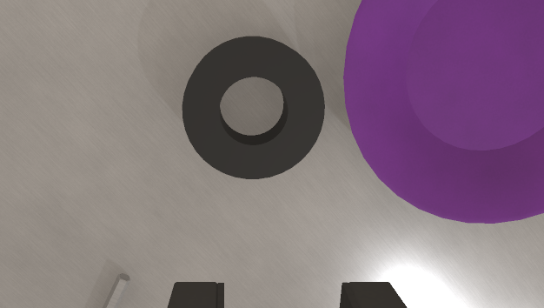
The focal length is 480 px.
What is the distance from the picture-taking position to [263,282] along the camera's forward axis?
10.58 inches

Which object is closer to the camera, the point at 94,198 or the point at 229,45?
the point at 229,45

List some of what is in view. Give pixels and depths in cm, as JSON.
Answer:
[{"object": "plate", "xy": [482, 83], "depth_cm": 24.3}]

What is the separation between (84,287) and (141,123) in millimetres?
102

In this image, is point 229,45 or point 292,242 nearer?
point 229,45

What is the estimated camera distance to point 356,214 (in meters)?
0.26

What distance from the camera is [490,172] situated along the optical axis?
0.25 m

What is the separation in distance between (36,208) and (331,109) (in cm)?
16.3

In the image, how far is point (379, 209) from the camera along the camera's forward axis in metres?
0.26

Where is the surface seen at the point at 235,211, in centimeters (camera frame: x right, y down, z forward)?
(-1.9, 3.1, 25.5)

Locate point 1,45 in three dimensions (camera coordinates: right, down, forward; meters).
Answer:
(-0.129, -0.052, 0.221)

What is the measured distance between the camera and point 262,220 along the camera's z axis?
0.846ft

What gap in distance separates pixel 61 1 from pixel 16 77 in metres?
0.04

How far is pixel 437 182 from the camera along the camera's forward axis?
24.5 centimetres

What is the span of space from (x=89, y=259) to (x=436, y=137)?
0.644 feet

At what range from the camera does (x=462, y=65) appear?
0.24 m

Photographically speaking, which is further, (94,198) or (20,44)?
(94,198)

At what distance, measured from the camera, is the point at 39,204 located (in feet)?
0.80
